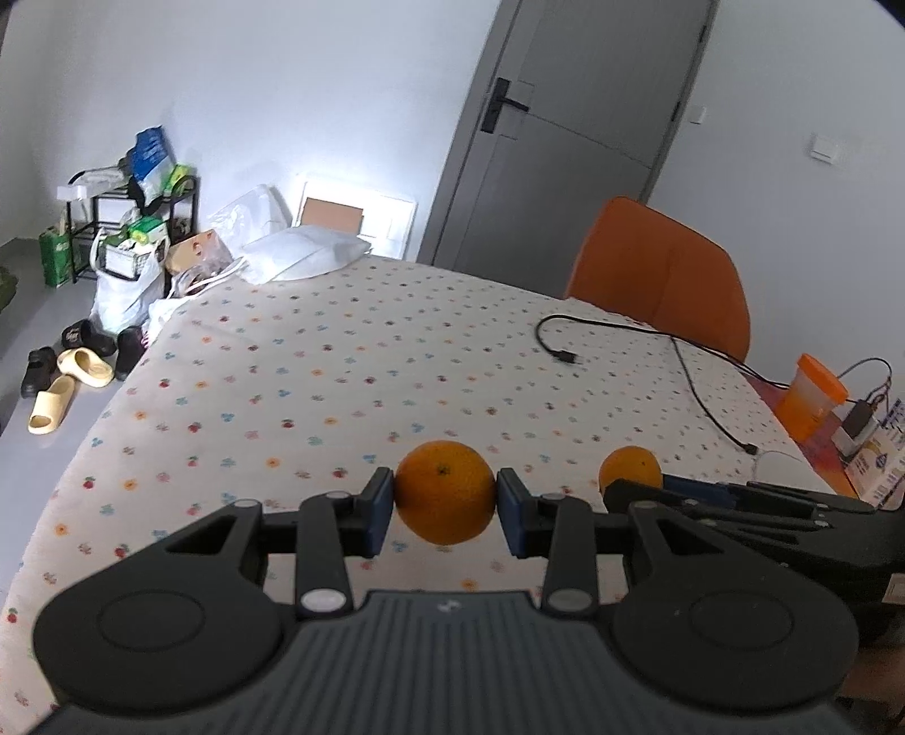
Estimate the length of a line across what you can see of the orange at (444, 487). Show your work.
True size ~ 3.7 cm
Endpoints: (444, 440), (444, 545)
Apparent size = 545 - 440 = 105 px
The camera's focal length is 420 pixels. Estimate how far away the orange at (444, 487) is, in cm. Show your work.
Depth = focal length * true size / apparent size = 420 * 3.7 / 105 = 14.8 cm
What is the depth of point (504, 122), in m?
1.40
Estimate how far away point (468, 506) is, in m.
0.13
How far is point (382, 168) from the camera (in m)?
1.49
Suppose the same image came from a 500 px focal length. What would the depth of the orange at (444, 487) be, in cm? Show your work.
Depth = focal length * true size / apparent size = 500 * 3.7 / 105 = 17.6 cm
